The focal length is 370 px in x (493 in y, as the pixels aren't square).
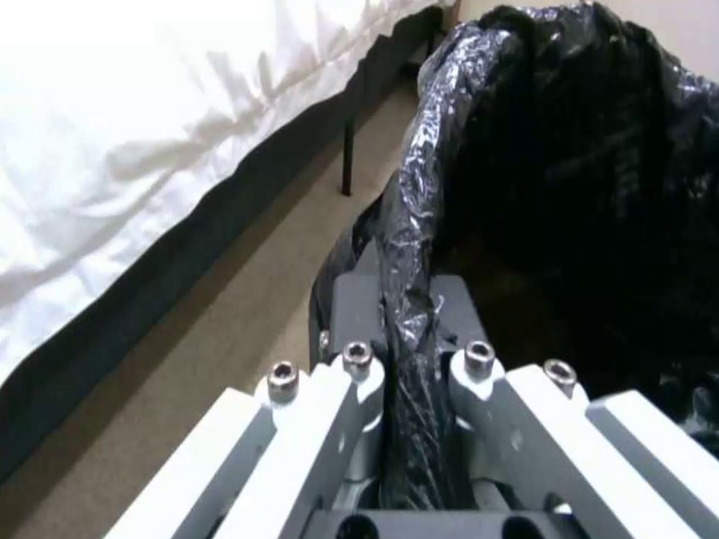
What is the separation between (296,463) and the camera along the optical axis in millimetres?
67

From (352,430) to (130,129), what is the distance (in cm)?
27.0

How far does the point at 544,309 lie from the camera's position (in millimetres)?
213

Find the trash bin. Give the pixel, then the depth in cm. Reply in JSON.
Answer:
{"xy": [573, 187], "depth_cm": 17.8}

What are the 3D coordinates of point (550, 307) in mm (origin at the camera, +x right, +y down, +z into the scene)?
(110, 16, 213)

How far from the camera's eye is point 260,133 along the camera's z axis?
45.6 centimetres

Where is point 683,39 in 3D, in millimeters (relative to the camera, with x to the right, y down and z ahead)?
(1233, -655, 1398)

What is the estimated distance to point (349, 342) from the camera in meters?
0.094

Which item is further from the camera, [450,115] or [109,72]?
[109,72]

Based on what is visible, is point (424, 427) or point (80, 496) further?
point (80, 496)

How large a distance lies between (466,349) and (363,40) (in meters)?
0.637

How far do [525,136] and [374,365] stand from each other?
0.109 metres

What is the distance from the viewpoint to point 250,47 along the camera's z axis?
1.244 feet

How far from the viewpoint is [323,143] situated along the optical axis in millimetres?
728

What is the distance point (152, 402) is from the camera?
582 mm

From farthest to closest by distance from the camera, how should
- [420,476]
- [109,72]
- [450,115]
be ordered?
[109,72]
[450,115]
[420,476]

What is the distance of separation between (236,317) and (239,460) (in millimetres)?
665

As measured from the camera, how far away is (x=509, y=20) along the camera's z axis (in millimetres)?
127
